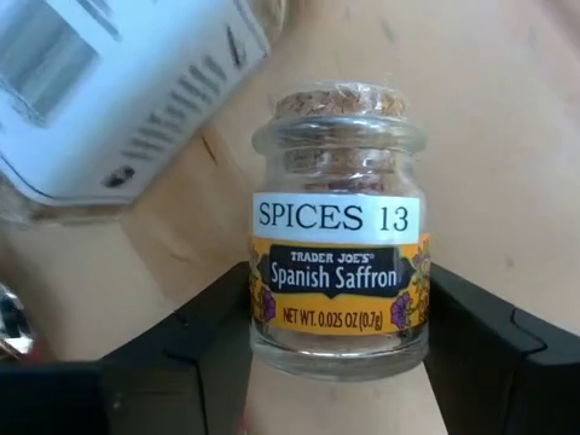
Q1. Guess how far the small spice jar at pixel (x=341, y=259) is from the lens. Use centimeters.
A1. approximately 7.5 cm

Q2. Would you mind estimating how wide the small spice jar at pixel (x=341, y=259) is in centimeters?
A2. approximately 3.6 cm

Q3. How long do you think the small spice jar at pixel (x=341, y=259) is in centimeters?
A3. approximately 5.8 cm

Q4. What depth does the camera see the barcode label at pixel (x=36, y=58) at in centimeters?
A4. approximately 8.4 cm

